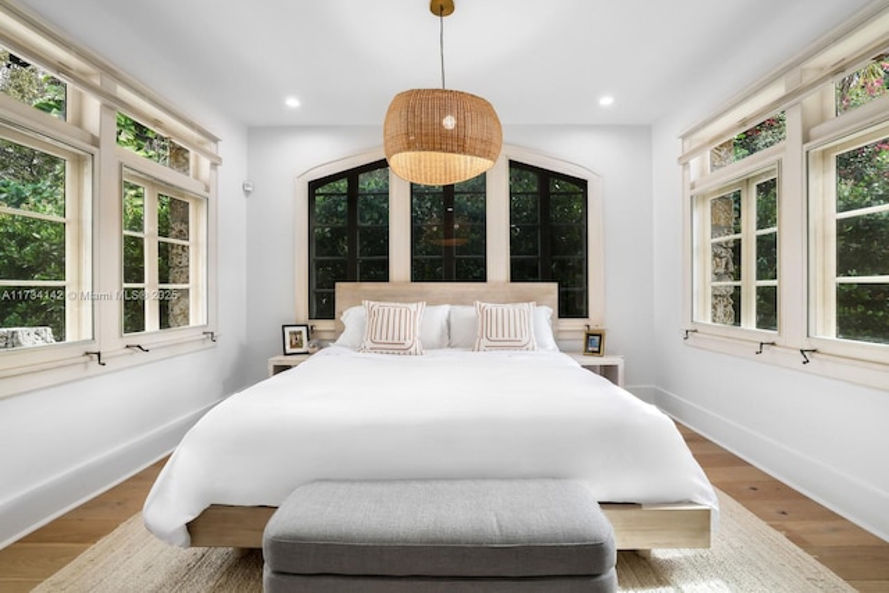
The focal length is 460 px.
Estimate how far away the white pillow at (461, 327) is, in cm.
354.7
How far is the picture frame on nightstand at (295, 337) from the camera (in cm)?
381.6
